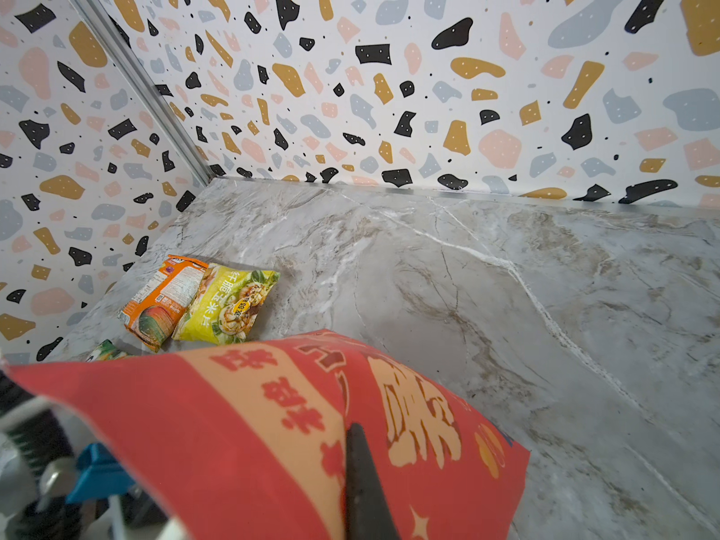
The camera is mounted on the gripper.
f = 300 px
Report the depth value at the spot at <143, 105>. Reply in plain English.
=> It's about 0.642 m away.
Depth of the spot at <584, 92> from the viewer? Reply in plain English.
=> Estimated at 0.370 m.
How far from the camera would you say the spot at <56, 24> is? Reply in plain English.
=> Estimated at 0.503 m.
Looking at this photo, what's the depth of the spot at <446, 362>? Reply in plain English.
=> I'd say 0.347 m.
